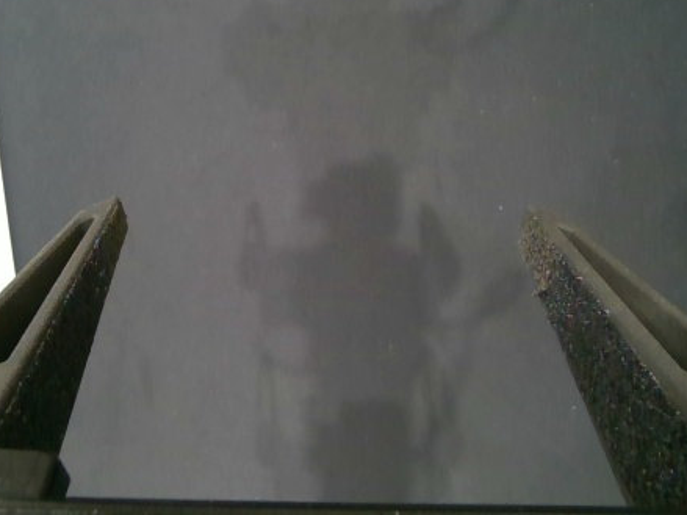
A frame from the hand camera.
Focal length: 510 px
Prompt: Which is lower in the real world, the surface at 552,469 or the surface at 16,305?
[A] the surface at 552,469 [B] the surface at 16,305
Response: A

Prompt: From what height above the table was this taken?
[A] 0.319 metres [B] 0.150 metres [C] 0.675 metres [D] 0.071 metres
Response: A

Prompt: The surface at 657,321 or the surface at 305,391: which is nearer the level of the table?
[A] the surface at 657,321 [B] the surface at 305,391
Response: B

